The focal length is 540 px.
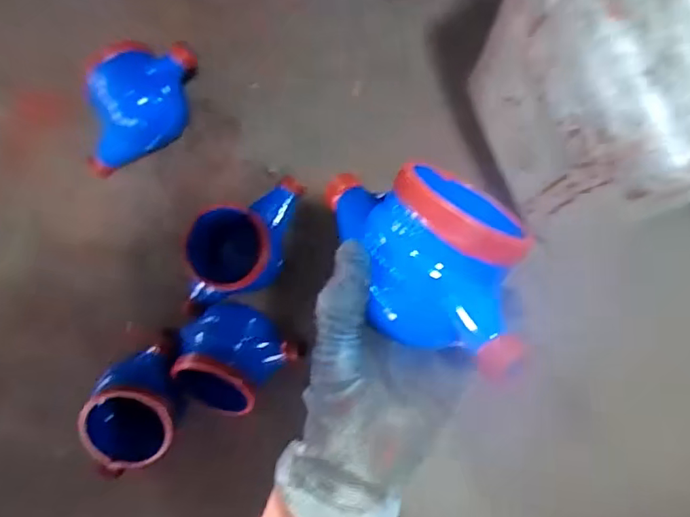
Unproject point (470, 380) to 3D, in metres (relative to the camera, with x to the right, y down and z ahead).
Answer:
(0.128, 0.125, 0.549)

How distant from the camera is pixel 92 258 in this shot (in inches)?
22.24

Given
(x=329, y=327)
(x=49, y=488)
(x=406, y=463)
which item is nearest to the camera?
(x=329, y=327)

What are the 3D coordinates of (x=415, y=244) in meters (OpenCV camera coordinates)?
(0.034, -0.007, 0.259)

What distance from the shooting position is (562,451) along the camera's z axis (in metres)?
0.55

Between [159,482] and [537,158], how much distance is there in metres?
0.47

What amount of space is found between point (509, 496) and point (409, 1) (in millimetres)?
508

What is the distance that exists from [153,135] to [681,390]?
0.58 metres

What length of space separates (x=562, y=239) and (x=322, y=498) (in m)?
0.39

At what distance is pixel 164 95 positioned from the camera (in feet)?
1.70

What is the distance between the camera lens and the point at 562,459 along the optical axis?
0.55 meters

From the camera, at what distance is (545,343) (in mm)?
557

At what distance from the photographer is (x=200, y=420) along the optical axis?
556 millimetres

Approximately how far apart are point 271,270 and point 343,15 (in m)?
0.27

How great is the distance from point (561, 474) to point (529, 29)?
427 millimetres

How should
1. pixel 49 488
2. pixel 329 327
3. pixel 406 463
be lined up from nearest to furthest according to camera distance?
pixel 329 327 → pixel 406 463 → pixel 49 488

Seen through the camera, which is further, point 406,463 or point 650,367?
point 650,367

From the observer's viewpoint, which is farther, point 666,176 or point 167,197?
point 167,197

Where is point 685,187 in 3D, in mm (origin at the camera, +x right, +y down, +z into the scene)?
(195, -41, 307)

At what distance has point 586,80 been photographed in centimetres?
32.4

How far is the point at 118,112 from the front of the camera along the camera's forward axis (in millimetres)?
501

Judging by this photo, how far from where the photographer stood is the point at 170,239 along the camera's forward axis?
1.755 ft

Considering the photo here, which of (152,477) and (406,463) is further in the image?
(152,477)
